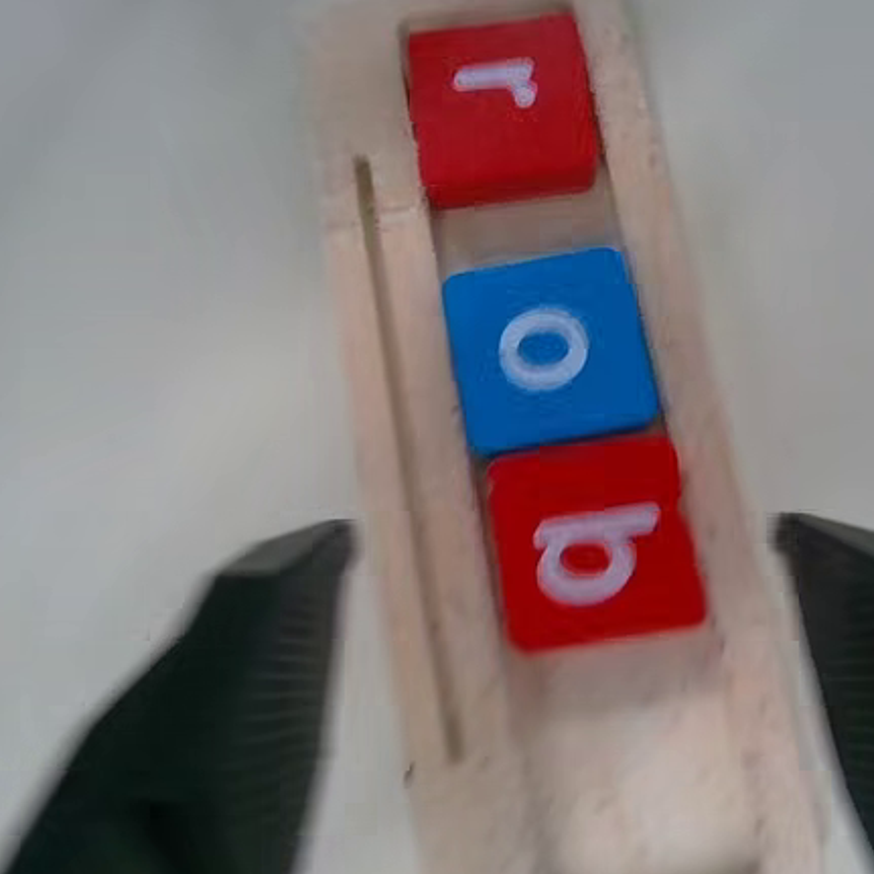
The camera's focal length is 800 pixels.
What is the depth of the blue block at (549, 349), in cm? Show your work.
Physical span ≈ 3.0 cm
Endpoints: (455, 367), (640, 332)
Span in pixels = sqrt((640 - 455)^2 + (367 - 332)^2) = 188 px
Depth = focal length * physical span / span in pixels = 800 * 3.0 / 188 = 12.8 cm
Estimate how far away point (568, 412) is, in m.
0.123
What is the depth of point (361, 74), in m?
0.147
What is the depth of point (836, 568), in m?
0.087
